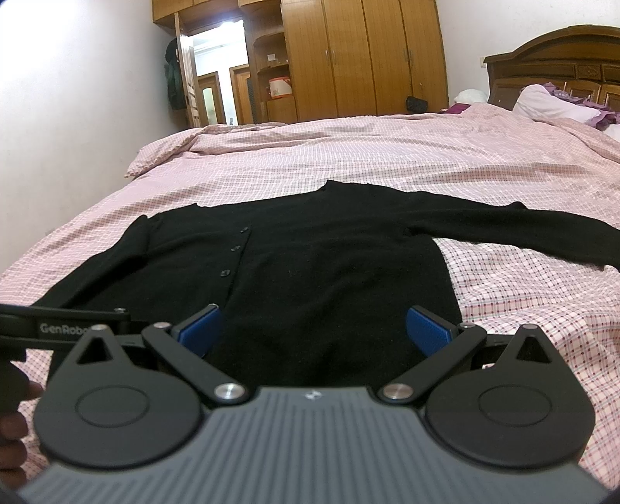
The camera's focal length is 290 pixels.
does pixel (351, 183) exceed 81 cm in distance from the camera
No

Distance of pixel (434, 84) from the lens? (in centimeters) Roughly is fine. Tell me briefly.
Pixel (434, 84) is at a depth of 271 cm.

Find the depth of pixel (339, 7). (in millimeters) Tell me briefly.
Seen from the camera, pixel (339, 7) lies at a depth of 2289 mm.

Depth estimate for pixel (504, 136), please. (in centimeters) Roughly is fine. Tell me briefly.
Looking through the camera, pixel (504, 136) is about 85 cm away.

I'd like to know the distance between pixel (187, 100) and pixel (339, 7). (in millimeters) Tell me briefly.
Straight-line distance, pixel (187, 100) to pixel (339, 7): 1924 mm.

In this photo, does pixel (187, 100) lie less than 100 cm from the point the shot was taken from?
No

